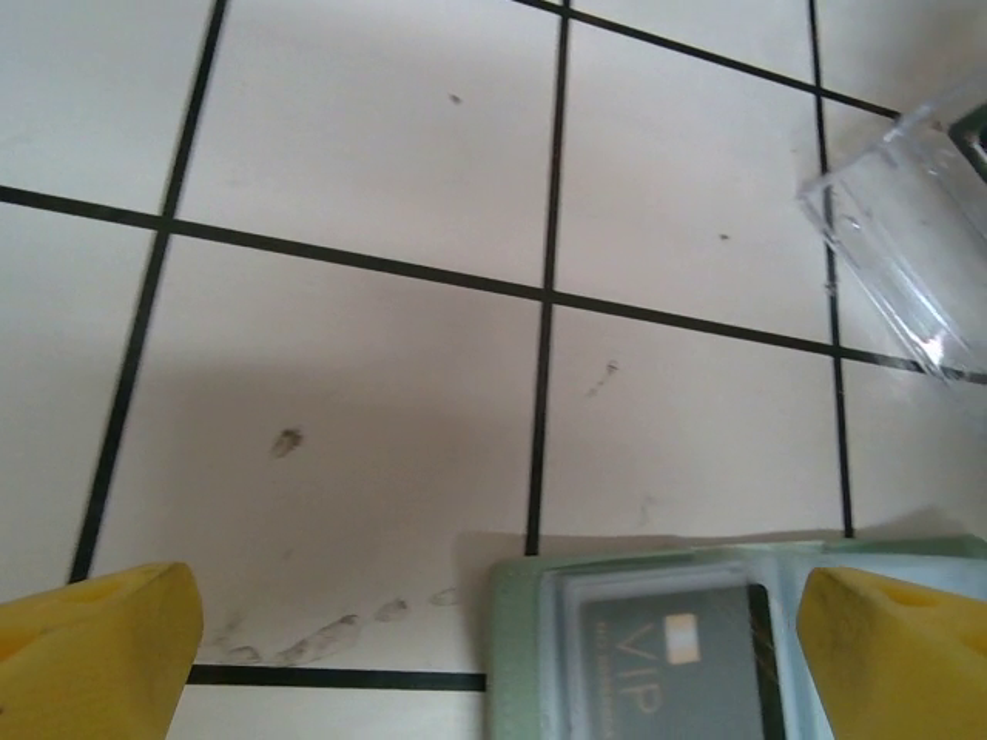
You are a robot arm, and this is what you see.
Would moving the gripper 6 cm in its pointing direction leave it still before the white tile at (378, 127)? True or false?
true
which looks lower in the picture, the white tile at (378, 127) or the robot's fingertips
the robot's fingertips
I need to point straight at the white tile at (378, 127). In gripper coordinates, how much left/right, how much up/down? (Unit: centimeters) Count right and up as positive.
(-3.3, 5.8)
